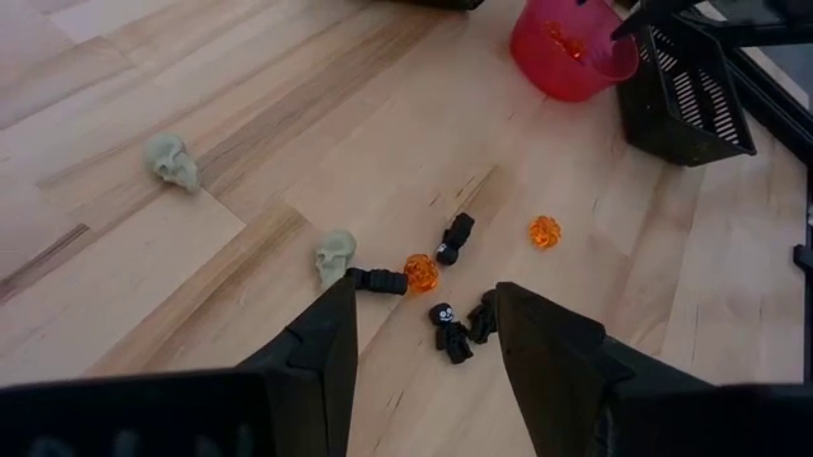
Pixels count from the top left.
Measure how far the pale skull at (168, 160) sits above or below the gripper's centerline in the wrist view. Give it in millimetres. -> up 19 millimeters
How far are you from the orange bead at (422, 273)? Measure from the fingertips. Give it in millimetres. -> 134 millimeters
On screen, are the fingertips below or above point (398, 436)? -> above
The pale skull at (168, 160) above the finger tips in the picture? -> yes
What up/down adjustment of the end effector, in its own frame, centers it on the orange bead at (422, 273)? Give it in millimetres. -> down 51 millimeters
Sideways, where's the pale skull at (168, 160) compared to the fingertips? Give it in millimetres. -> left 132 millimeters
